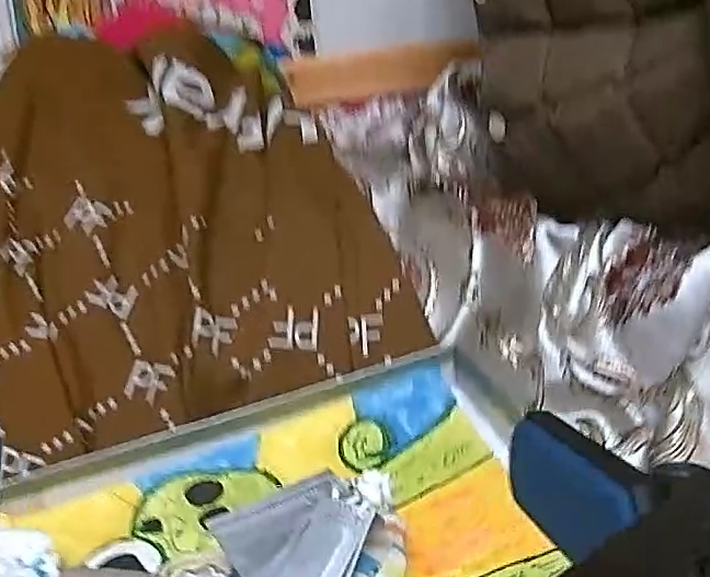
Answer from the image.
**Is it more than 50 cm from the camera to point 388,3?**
Yes.

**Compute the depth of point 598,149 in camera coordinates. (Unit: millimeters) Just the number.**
697

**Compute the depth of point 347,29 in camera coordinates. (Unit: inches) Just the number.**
43.3

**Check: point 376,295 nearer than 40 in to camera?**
Yes.

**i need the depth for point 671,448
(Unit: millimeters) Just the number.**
515

